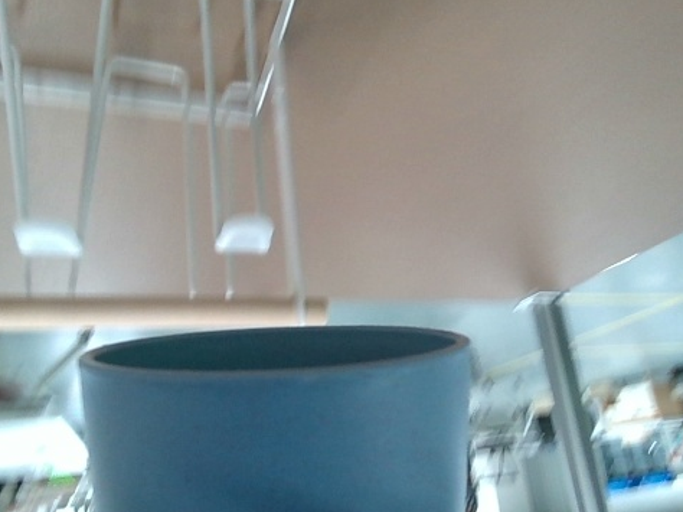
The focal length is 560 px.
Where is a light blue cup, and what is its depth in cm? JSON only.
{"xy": [278, 469], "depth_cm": 8.3}
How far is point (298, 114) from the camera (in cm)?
38.3
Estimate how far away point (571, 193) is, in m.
0.553
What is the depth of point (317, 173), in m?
0.460
